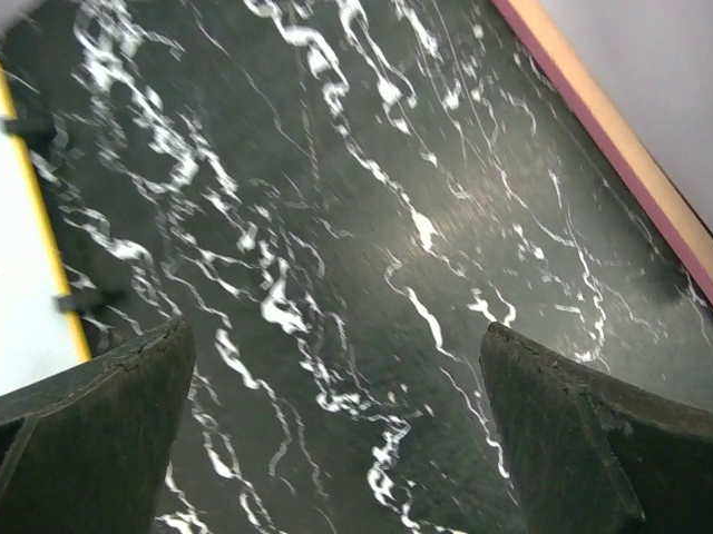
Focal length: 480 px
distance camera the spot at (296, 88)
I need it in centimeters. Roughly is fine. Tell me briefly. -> The depth of the spot at (296, 88) is 38 centimeters.
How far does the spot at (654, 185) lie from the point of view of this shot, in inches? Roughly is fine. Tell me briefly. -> Relative to the camera, the spot at (654, 185) sits at a depth of 13 inches.
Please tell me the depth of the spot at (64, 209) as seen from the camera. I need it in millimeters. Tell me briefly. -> From where the picture was taken, the spot at (64, 209) is about 395 millimeters away.
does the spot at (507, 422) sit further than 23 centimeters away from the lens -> No
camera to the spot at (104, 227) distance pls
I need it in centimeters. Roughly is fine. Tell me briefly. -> In this image, the depth of the spot at (104, 227) is roughly 39 centimeters.
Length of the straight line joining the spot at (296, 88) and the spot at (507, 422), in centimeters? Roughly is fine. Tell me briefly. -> From the spot at (296, 88) to the spot at (507, 422) it is 32 centimeters.
